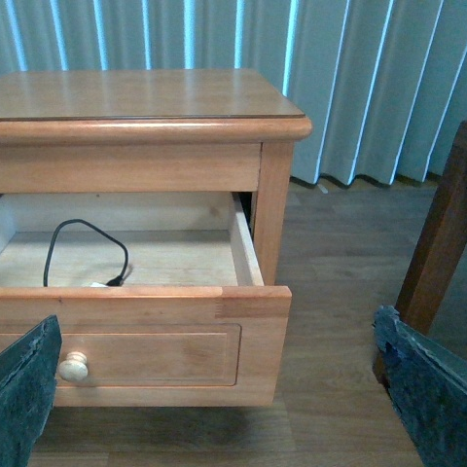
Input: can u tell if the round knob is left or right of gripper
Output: left
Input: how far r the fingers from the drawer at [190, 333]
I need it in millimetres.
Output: 235
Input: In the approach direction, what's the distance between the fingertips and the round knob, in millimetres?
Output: 151
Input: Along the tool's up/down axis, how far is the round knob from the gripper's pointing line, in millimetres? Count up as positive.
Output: -190
